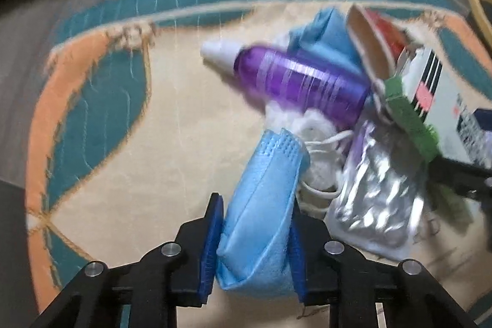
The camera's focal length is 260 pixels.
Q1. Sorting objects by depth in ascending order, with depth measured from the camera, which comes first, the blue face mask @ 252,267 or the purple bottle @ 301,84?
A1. The blue face mask

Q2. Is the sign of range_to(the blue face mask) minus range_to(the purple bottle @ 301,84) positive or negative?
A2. Negative

